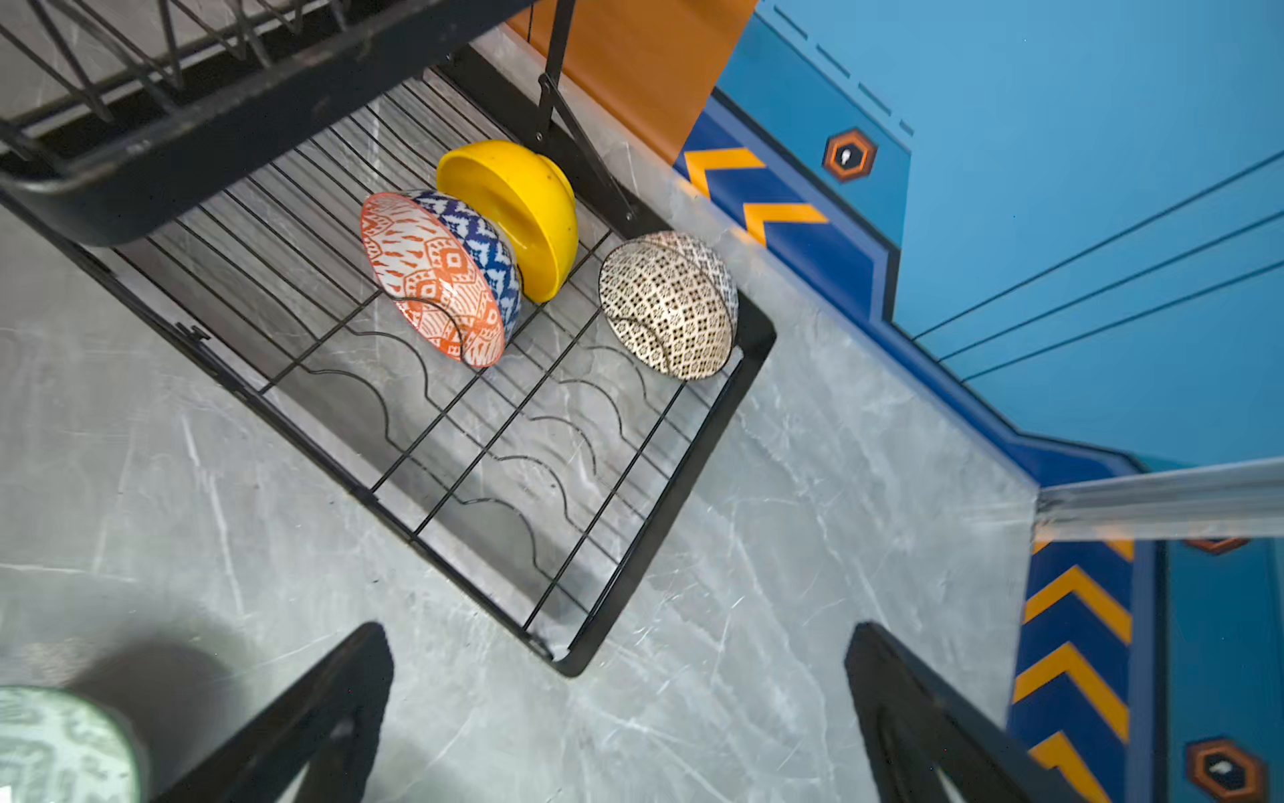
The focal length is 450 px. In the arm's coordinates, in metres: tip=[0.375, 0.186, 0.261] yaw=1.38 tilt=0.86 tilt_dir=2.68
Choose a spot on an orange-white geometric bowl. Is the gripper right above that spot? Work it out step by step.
Orange-white geometric bowl: pixel (425, 269)
Going straight down, the gripper lands at: (517, 589)
Error right in the image ≈ -0.085 m
Error up in the image ≈ 0.207 m
Image right, in the arm's axes = (cos(yaw), sin(yaw)) = (cos(1.38), sin(1.38)) = (0.190, 0.982)
Image up, in the arm's axes = (-sin(yaw), cos(yaw)) = (-0.982, 0.190)
Move = error right × image right + error up × image up = -0.085 × (0.190, 0.982) + 0.207 × (-0.982, 0.190) = (-0.219, -0.044) m
Goal = tip + move = (0.375, 0.186) + (-0.219, -0.044) = (0.156, 0.142) m
Length of the move = √((-0.219)² + (-0.044)²) = 0.223 m
Lined up (within 0.02 m)? 0.223 ≥ 0.02, so no
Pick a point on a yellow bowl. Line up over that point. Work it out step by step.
Yellow bowl: pixel (497, 176)
Going straight down, the gripper lands at: (517, 589)
Error right in the image ≈ -0.040 m
Error up in the image ≈ 0.240 m
Image right, in the arm's axes = (cos(yaw), sin(yaw)) = (cos(1.38), sin(1.38)) = (0.190, 0.982)
Image up, in the arm's axes = (-sin(yaw), cos(yaw)) = (-0.982, 0.190)
Move = error right × image right + error up × image up = -0.040 × (0.190, 0.982) + 0.240 × (-0.982, 0.190) = (-0.243, 0.006) m
Goal = tip + move = (0.375, 0.186) + (-0.243, 0.006) = (0.132, 0.192) m
Length of the move = √((-0.243)² + 0.006²) = 0.243 m
Already lined up (within 0.02 m)? 0.243 ≥ 0.02, so no
